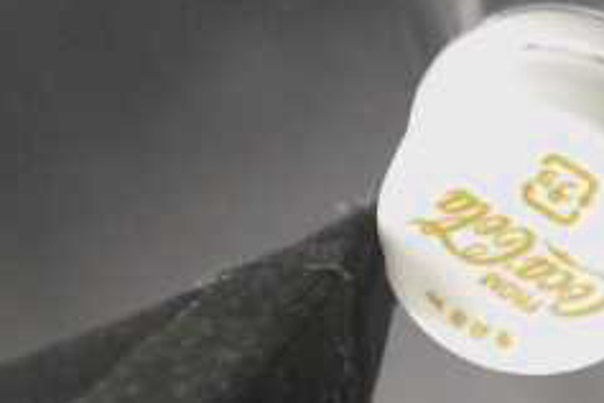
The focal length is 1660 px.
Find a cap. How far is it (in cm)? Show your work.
Location: (536, 230)
Edge pixels: (490, 367), (587, 8)
Apparent size = sqrt((587 - 490)^2 + (367 - 8)^2) = 372 px
Physical size ≈ 3.6 cm
Depth = focal length * physical size / apparent size = 1660 * 3.6 / 372 = 16.1 cm
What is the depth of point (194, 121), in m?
0.366
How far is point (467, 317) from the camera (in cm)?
15.7
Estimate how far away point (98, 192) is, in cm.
37.8
